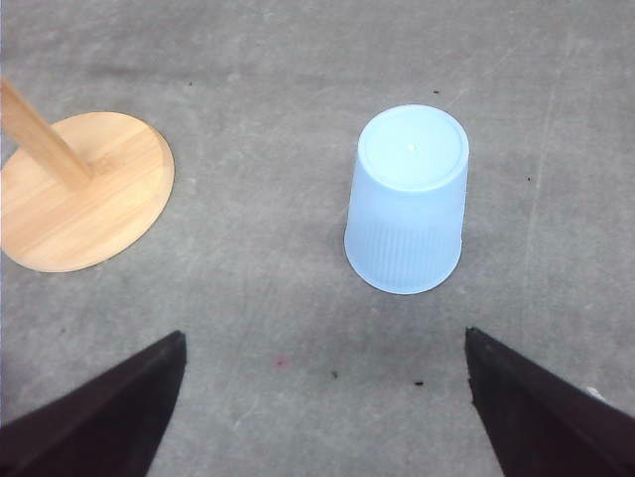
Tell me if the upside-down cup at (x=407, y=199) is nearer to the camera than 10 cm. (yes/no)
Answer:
No
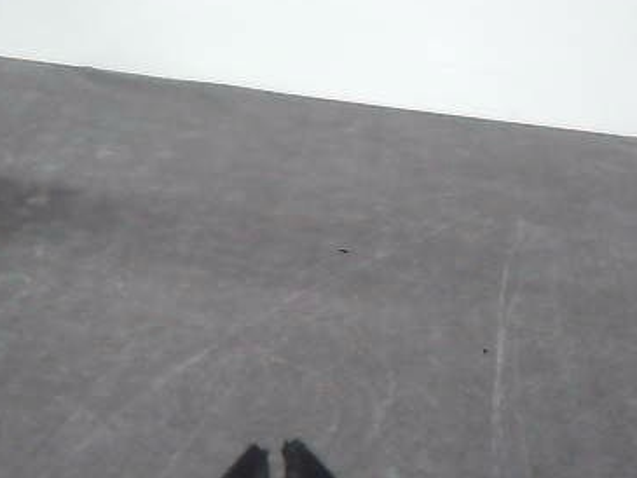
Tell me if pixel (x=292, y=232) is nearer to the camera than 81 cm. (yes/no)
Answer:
Yes
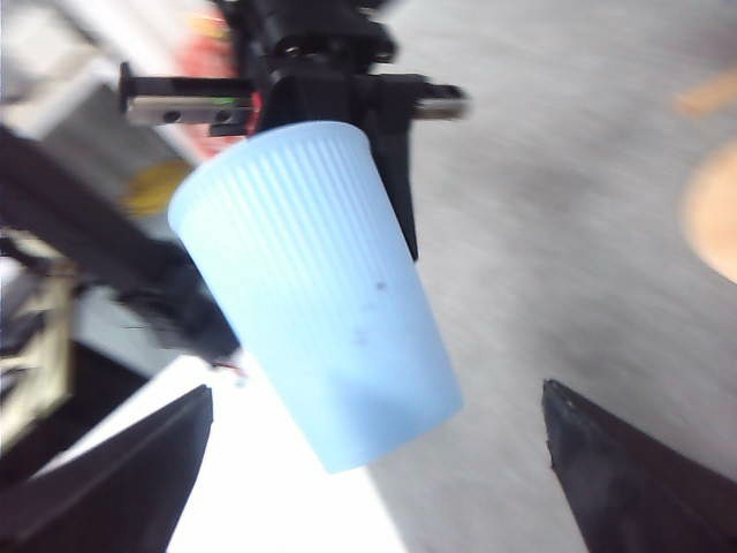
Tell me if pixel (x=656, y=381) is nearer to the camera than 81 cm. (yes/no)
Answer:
Yes
